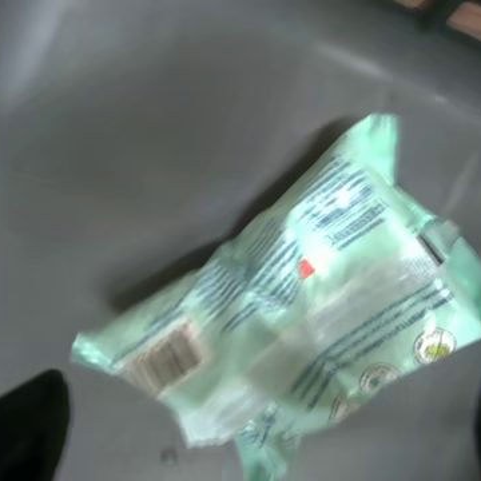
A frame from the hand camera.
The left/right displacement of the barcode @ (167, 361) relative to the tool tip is 2.9 centimeters left.
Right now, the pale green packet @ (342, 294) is 4.5 centimeters from the gripper tips.
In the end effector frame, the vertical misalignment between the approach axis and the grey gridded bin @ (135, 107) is 4.7 centimeters up.
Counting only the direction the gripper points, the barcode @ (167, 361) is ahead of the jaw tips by 3.3 centimeters.
